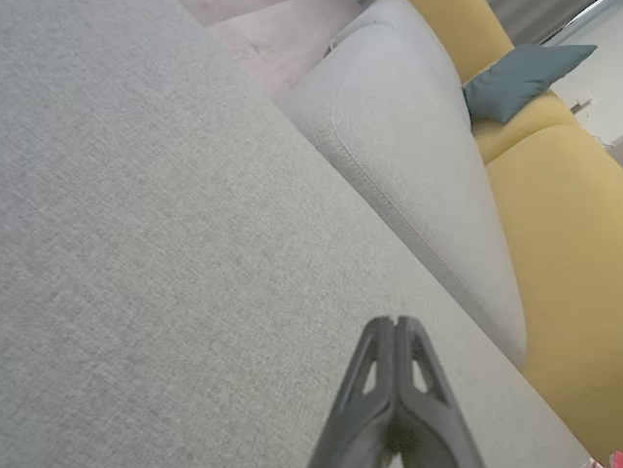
> The point at (255, 99) or the point at (243, 401), farther from camera?
A: the point at (255, 99)
B: the point at (243, 401)
A: the point at (255, 99)
> The point at (123, 184) or the point at (493, 54), farther from camera?
A: the point at (493, 54)
B: the point at (123, 184)
A: the point at (493, 54)
> The point at (268, 22) or the point at (65, 31), farther from camera?
A: the point at (65, 31)
B: the point at (268, 22)
B: the point at (268, 22)
> Not the pixel distance, the real one: how far is the point at (123, 184) from the point at (493, 54)?
A: 450.9 cm
B: 171.2 cm
C: 277.9 cm
C: 277.9 cm
> the depth at the point at (6, 456)?
A: 53.5 cm
B: 28.4 cm
C: 8.0 cm
D: 15.1 cm
D: 15.1 cm
> how far is the point at (6, 456) from the point at (65, 31) in real life
A: 45.7 cm
B: 23.0 cm
B: 23.0 cm
